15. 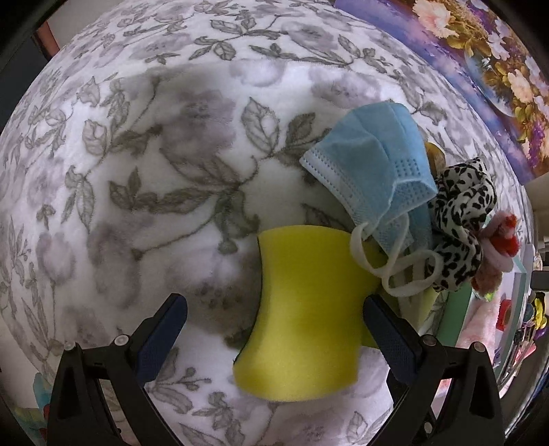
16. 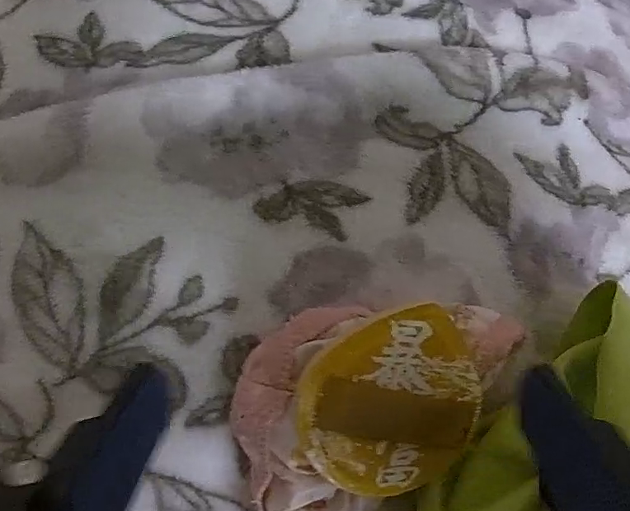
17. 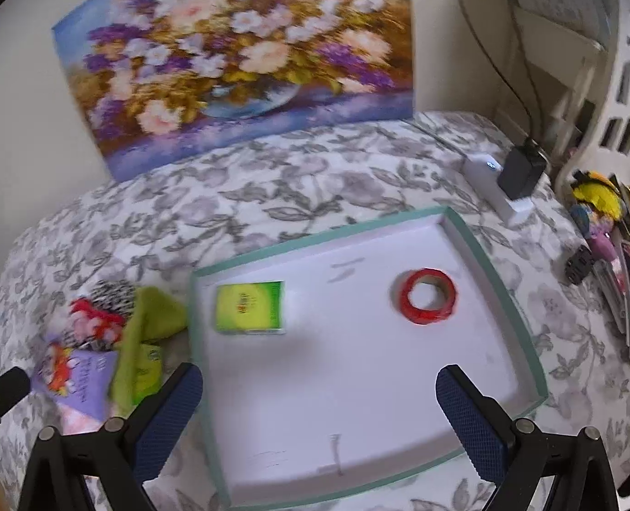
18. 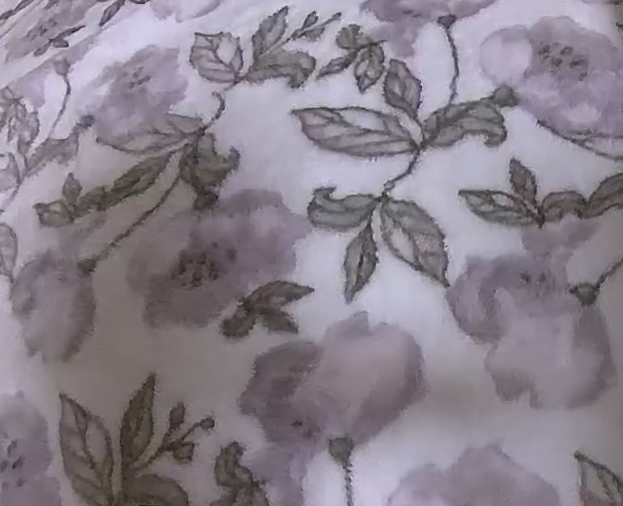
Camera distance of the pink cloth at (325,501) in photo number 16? Close to 12.8 centimetres.
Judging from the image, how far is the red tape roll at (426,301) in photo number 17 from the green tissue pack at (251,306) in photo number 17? Roughly 16.5 centimetres in a straight line.
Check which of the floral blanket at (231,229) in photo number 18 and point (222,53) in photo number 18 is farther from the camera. Point (222,53) in photo number 18, I'd say.
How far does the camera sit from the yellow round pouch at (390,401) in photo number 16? Around 11.6 centimetres.
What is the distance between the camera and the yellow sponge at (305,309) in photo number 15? The yellow sponge at (305,309) in photo number 15 sits about 9.4 centimetres away.
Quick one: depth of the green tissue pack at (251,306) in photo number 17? About 24.1 centimetres from the camera.
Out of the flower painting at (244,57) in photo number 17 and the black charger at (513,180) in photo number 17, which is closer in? The black charger, it seems.
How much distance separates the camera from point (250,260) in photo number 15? About 12.5 centimetres from the camera.
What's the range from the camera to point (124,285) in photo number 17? Its depth is about 22.3 centimetres.
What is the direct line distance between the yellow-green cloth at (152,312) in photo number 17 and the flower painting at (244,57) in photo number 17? Around 38.1 centimetres.
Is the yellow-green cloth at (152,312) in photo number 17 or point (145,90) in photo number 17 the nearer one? The yellow-green cloth at (152,312) in photo number 17 is nearer.
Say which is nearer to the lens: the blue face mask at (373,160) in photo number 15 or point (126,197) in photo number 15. Closer: the blue face mask at (373,160) in photo number 15
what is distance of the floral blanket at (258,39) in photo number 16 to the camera Approximately 18.3 centimetres.
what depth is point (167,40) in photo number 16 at Close to 17.8 centimetres.
